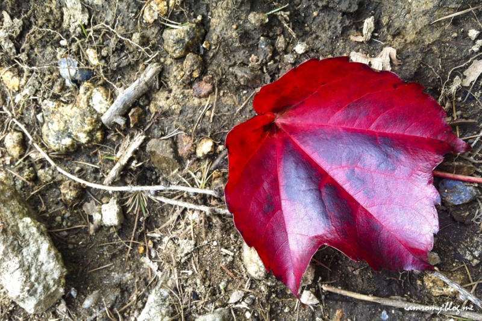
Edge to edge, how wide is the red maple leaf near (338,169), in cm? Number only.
8.7
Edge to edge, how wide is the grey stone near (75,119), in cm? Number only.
2.9
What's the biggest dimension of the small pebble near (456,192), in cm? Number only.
1.6
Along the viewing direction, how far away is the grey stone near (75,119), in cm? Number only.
19.6
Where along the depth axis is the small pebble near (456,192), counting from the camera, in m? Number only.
0.172
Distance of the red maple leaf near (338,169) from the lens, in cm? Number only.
15.7
